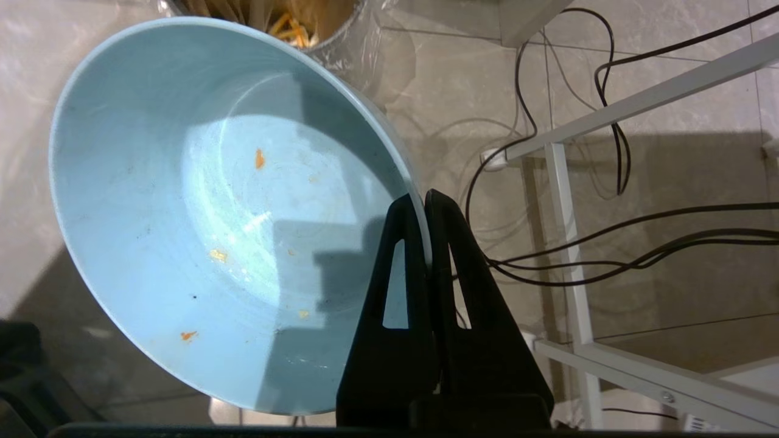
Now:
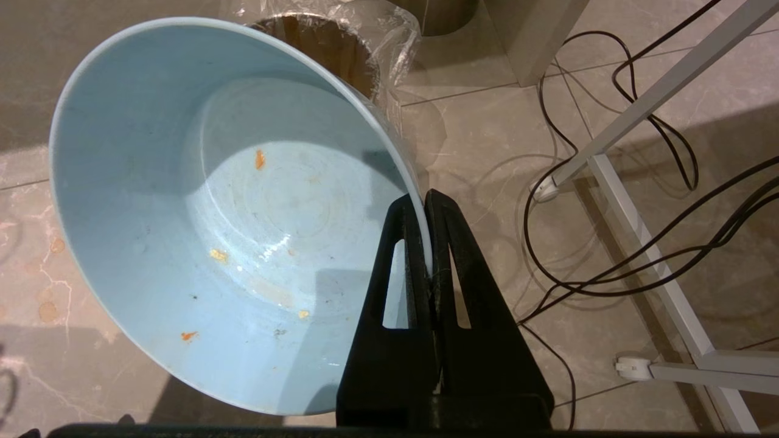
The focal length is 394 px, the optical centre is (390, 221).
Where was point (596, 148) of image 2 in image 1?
[557, 137]
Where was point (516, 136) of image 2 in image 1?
[483, 97]
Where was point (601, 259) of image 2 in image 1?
[524, 238]
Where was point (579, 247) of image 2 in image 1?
[508, 223]
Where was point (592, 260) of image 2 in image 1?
[516, 237]
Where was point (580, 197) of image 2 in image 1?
[523, 175]
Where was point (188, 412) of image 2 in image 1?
[67, 308]
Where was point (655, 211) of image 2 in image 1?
[582, 205]
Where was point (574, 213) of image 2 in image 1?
[514, 190]
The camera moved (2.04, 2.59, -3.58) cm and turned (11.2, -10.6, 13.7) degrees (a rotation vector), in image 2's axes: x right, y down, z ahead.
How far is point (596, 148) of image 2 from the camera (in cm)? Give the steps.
Match in image 1: (557, 137)
Lens distortion: small
Without the rotation = (557, 137) rotated by (-11.2, 10.6, -13.7) degrees = (625, 162)
Shift in x = 625 - 596 = 29 px
Pixels from centre = 625 - 390 = 235 px
Depth = (focal length · move right - pixels from centre · move ahead) / shift = (394 · 2.04 - 235 · (-3.58)) / 29 = (803.76 - (-841.3)) / 29 = 1645.06 / 29 = 56.7 cm
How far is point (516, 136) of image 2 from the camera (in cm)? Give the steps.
Match in image 1: (483, 97)
Lens distortion: small
Without the rotation = (483, 97) rotated by (-11.2, 10.6, -13.7) degrees = (533, 146)
Shift in x = 533 - 516 = 17 px
Pixels from centre = 533 - 390 = 143 px
Depth = (focal length · move right - pixels from centre · move ahead) / shift = (394 · 2.04 - 143 · (-3.58)) / 17 = (803.76 - (-511.94)) / 17 = 1315.7 / 17 = 77.4 cm
